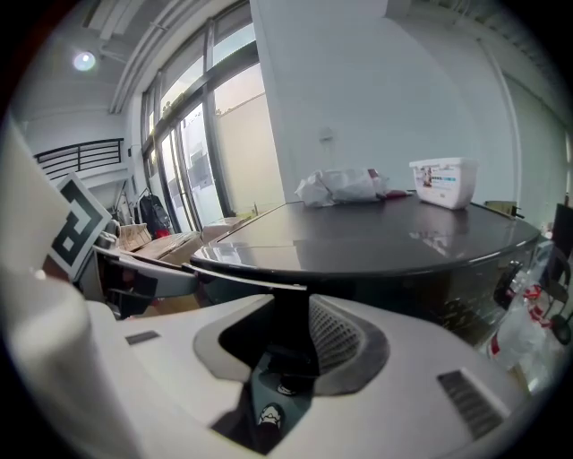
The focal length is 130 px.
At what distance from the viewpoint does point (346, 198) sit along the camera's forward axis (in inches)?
13.27

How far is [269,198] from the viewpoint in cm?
138.5

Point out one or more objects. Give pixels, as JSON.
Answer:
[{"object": "white lidded tub", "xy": [440, 182]}]

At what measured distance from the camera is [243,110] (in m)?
1.174

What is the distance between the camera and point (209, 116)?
50.65 inches

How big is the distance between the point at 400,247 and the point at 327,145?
928 mm

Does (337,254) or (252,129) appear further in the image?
(252,129)

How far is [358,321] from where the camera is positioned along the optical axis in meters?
0.061

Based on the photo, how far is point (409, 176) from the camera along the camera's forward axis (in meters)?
0.703

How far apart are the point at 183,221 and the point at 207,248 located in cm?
265.2

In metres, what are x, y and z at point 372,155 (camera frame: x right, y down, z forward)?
(0.534, -0.474, 0.752)

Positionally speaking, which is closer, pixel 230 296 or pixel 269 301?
pixel 269 301

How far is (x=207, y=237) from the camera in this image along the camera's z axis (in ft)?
4.136

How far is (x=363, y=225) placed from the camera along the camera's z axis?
0.544 ft

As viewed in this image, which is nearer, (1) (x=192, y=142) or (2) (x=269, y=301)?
(2) (x=269, y=301)

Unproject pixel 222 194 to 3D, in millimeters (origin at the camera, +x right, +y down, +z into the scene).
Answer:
(-874, -409, 1568)

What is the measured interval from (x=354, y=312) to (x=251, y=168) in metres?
1.535

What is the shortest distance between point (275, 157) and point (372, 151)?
0.854 meters
